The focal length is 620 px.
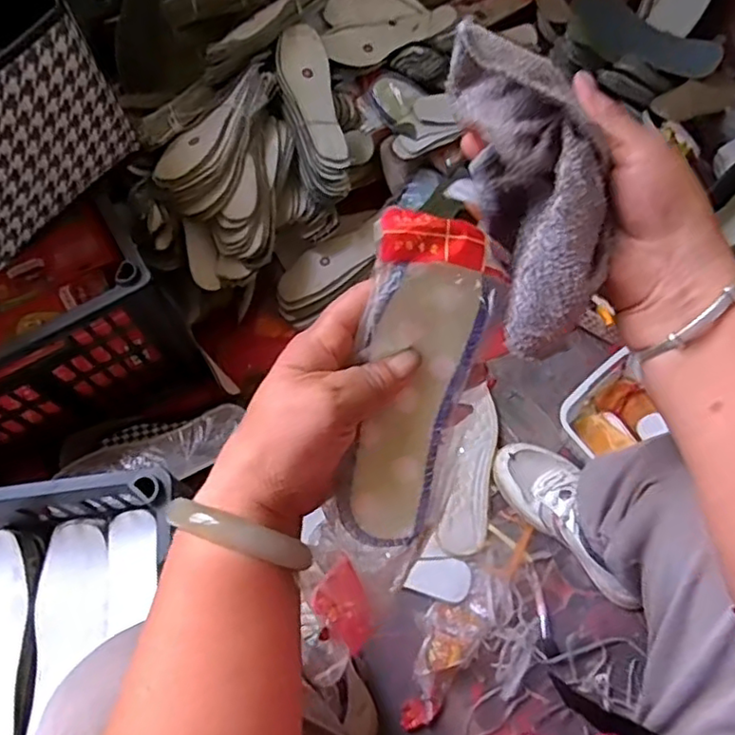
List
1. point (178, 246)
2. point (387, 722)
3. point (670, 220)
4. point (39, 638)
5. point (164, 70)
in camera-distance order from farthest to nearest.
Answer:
point (164, 70) → point (178, 246) → point (387, 722) → point (39, 638) → point (670, 220)

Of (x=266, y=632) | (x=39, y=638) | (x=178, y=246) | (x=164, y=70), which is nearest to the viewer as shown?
(x=266, y=632)

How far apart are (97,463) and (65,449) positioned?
57 millimetres

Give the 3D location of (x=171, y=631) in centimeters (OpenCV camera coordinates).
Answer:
(-8.5, 11.5, 26.8)

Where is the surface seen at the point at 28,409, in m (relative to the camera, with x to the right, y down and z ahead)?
(-0.412, 0.051, 0.754)

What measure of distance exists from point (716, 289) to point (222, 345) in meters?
0.725

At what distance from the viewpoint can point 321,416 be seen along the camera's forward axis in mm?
275

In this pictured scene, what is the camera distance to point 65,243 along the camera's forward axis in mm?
907

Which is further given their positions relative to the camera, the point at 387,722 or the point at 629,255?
the point at 387,722

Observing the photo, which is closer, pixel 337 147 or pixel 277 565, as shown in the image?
pixel 277 565

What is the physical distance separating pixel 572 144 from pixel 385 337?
5.06 inches

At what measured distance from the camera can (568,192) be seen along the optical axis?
0.293m

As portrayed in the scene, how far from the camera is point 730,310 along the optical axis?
0.295 meters

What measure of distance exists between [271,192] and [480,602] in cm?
59.9

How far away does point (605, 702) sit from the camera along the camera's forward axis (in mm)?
715

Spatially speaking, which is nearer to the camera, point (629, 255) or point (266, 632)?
point (266, 632)

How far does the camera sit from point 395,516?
32.4cm

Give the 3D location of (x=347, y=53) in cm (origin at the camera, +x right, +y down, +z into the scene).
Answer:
(-3.1, -47.8, 94.3)

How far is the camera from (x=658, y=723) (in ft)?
1.306

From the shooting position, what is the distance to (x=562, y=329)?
1.028ft

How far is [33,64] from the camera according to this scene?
1.809ft

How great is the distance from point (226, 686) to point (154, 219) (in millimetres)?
646

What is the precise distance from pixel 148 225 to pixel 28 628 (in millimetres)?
467
